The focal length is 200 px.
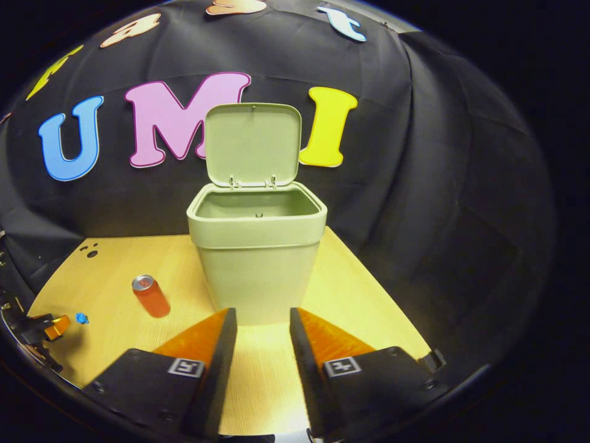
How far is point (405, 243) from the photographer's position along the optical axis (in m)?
0.751

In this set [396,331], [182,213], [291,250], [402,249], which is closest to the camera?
[291,250]

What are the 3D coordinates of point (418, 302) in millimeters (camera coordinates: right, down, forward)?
(591, 403, 713)

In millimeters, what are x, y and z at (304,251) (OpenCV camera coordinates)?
(14, 48, 284)

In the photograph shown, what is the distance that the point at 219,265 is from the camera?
0.848 ft

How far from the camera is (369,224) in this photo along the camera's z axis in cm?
85.5

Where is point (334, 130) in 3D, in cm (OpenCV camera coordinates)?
(13.3, -32.0, 55.3)

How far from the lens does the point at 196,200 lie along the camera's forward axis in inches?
11.04

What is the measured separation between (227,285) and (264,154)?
29.2 centimetres

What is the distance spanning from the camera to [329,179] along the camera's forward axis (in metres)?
0.670

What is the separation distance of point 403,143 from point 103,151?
1.042 meters

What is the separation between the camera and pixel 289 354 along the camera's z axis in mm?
295

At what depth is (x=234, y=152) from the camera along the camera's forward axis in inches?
14.25

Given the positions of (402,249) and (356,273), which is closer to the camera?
(356,273)

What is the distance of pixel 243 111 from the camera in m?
0.321

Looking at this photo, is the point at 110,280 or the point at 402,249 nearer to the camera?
the point at 110,280

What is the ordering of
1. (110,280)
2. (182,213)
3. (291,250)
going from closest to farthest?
(291,250)
(110,280)
(182,213)

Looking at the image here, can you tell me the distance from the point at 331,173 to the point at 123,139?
2.227 ft

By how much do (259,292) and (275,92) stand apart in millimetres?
552

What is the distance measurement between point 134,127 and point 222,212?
1.305 ft

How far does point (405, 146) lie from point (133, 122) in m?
0.928

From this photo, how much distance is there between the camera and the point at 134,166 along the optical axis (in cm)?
42.2

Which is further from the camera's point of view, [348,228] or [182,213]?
[348,228]
